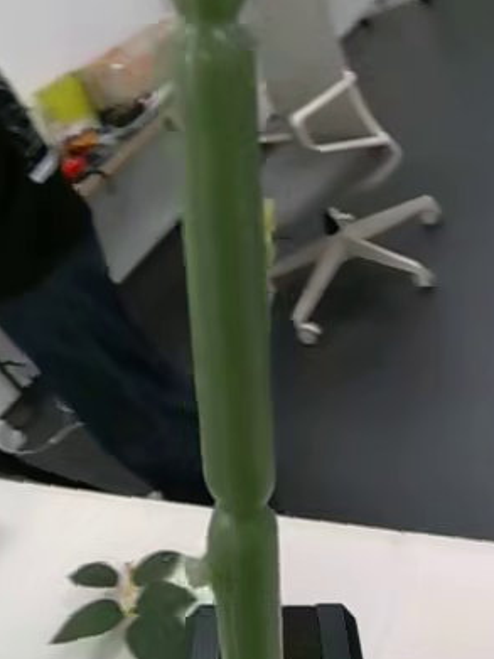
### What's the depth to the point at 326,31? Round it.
1.7 metres.

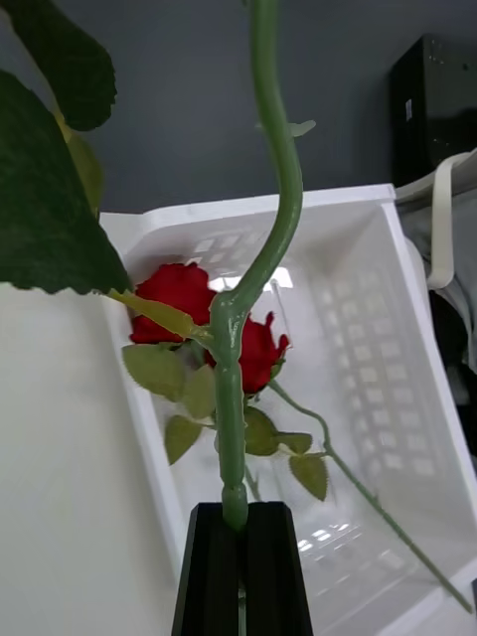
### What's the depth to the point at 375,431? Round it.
0.4 metres.

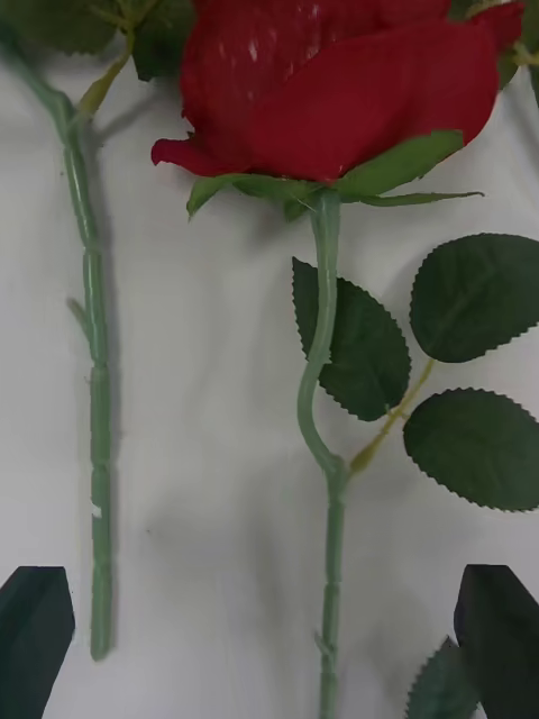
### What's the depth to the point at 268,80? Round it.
0.1 metres.

